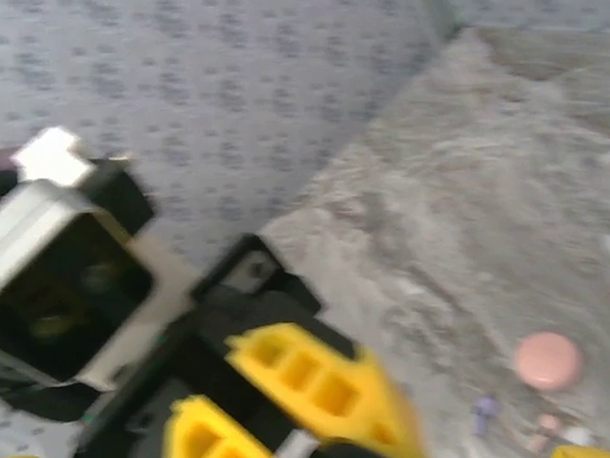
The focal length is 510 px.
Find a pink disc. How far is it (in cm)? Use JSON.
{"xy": [546, 358], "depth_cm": 40.6}
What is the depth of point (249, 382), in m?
0.173
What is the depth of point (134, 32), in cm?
65.0
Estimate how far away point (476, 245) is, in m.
0.534
